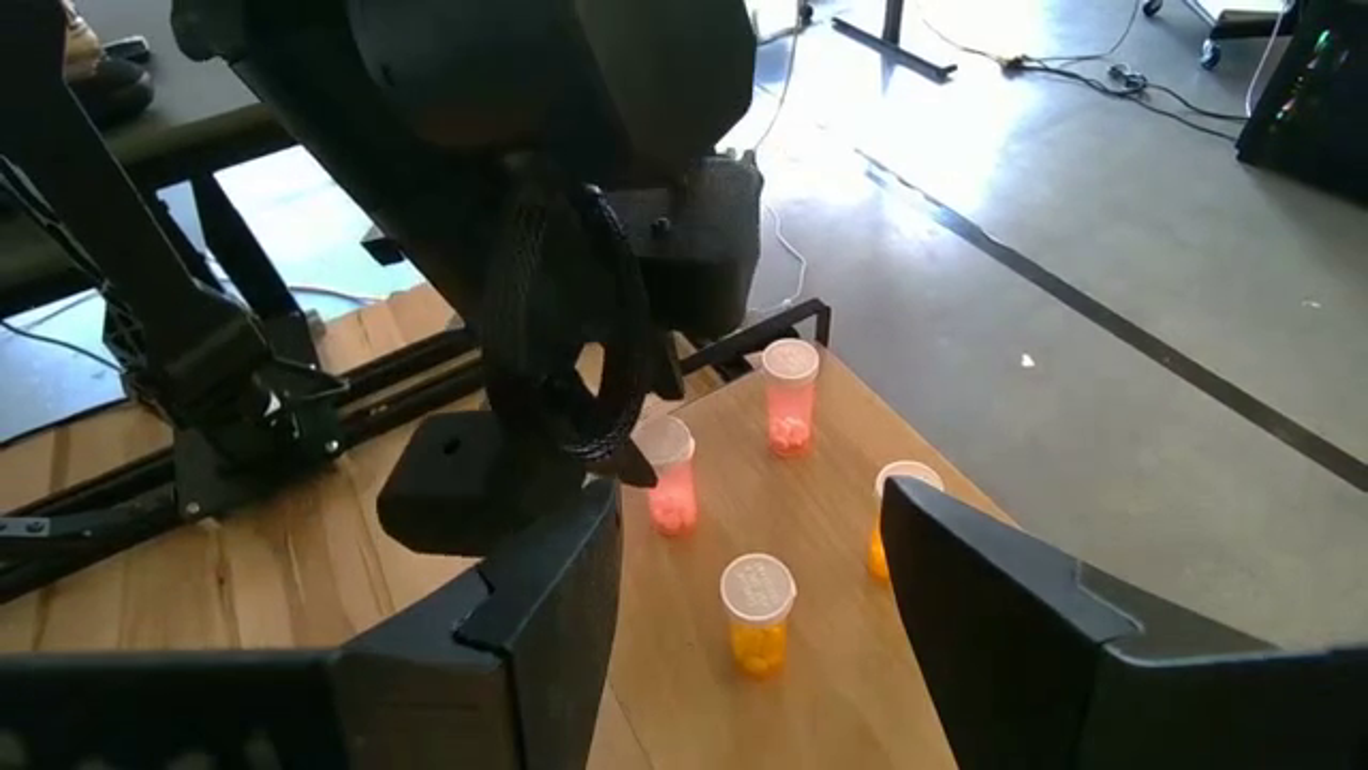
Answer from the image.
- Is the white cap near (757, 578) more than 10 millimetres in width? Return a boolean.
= True
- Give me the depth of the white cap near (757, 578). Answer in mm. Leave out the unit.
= 252
